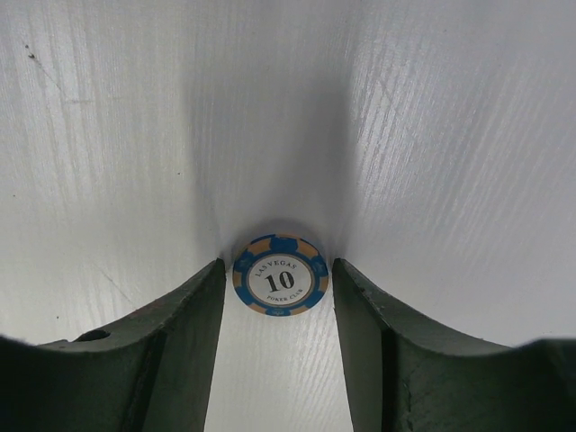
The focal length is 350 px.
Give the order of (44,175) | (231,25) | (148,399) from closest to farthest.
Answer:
1. (148,399)
2. (231,25)
3. (44,175)

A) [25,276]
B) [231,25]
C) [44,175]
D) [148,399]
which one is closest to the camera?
[148,399]

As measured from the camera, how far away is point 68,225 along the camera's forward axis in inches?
5.49

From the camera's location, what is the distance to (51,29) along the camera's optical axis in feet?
0.350

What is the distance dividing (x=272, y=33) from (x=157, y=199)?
0.072 m

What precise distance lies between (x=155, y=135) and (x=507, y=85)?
4.72 inches

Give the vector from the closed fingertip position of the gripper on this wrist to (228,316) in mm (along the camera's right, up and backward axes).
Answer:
(-24, -25, -14)

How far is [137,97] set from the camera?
11.6 centimetres

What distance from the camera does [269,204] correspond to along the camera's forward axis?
0.136 metres

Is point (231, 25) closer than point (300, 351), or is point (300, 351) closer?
point (231, 25)

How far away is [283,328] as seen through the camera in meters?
0.167

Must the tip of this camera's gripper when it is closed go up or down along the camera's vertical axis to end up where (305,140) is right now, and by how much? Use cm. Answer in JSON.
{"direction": "up", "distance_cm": 4.8}

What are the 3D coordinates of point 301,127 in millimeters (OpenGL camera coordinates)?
(5, 32, -122)

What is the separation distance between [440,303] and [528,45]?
10.7cm

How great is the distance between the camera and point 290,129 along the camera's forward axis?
0.400ft

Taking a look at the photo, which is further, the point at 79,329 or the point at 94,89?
the point at 79,329

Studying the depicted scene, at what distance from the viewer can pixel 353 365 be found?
10.4 centimetres

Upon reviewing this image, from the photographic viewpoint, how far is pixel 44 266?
0.149 meters

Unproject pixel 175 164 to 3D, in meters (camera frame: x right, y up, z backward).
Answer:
(-0.041, 0.020, -0.128)

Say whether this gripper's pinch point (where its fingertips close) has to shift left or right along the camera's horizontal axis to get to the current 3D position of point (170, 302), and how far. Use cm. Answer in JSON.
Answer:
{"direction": "left", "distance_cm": 2.8}

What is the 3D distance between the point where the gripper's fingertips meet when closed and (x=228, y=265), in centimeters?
2.2

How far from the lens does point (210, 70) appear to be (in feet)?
0.369

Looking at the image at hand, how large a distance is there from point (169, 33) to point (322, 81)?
0.050m

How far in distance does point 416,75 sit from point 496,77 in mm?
27

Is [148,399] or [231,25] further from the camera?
[231,25]

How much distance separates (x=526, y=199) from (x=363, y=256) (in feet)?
0.219

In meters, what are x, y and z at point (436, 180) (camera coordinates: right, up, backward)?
(0.055, 0.014, -0.131)
